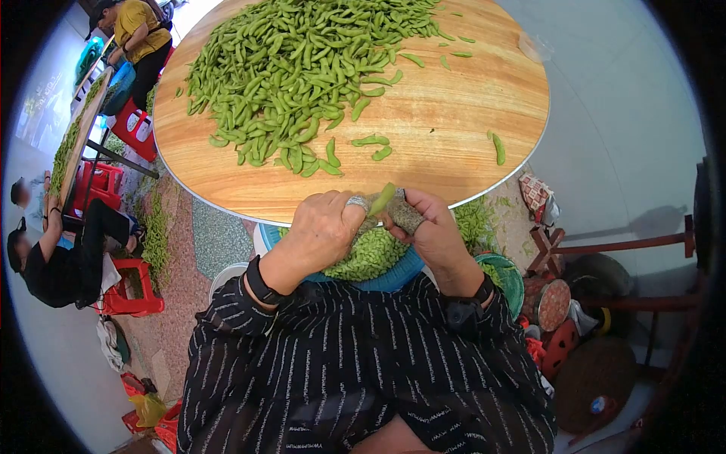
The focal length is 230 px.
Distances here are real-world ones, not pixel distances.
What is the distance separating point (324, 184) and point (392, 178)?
10.1 centimetres

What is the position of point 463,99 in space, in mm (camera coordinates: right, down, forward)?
(194, -219, 359)

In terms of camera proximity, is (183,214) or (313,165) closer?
(313,165)

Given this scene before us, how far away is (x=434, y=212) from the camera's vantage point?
0.234m

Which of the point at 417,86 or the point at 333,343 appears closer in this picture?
the point at 333,343

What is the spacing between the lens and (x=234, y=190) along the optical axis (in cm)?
34.1

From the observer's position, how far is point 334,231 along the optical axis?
0.749 ft

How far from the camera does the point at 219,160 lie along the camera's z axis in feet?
1.142

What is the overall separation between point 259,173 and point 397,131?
22.9 cm

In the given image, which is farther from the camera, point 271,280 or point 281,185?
point 281,185

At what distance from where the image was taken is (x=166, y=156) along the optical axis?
35.9 cm

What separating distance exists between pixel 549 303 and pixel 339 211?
1.037 meters

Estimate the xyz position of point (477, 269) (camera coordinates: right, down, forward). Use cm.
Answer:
(13.9, 6.2, 24.4)

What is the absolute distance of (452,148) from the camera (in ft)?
1.134

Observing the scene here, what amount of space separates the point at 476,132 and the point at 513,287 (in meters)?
0.651

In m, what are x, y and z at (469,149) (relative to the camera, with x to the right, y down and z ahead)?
(0.184, -0.113, 0.345)

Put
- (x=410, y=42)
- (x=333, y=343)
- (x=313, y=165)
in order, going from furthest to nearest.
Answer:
1. (x=410, y=42)
2. (x=313, y=165)
3. (x=333, y=343)

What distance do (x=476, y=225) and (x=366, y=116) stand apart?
2.967 ft

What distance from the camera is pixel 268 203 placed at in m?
0.337

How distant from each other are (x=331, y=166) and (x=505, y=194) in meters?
1.127

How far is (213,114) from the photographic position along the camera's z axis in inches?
14.29

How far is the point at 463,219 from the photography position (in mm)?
1029

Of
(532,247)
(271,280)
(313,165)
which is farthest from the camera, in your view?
(532,247)
